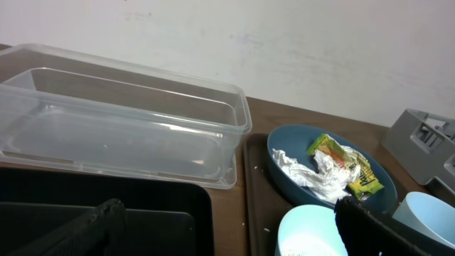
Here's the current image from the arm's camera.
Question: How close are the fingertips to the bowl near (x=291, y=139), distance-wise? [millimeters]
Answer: Approx. 363 millimeters

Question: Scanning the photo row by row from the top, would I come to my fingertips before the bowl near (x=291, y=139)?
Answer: Nope

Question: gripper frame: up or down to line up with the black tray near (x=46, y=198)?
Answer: Down

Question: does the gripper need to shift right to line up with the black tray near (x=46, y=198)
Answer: Nope

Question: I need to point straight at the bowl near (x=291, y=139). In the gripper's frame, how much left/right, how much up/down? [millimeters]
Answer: 119 millimeters right; 138 millimeters down

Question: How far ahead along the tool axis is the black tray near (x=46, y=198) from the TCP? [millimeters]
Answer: Approx. 115 millimeters

